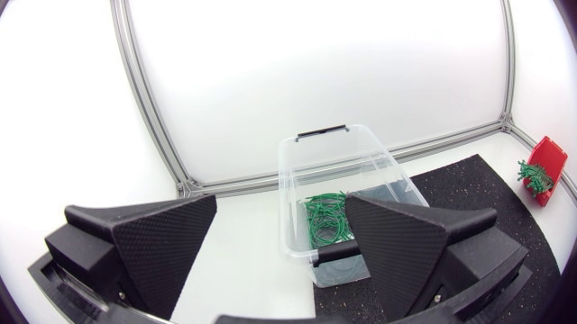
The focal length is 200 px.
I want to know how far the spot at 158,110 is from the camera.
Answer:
50.3 cm
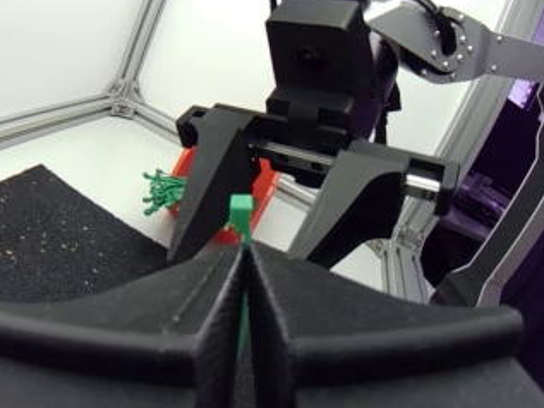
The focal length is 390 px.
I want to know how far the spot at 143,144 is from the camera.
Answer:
76.7 cm
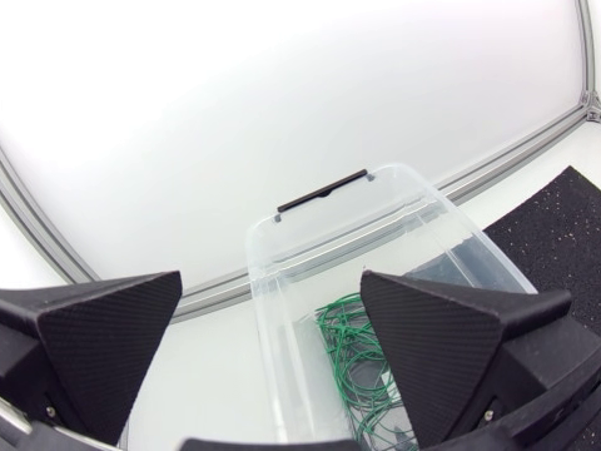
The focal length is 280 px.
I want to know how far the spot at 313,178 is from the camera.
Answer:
41.7 cm
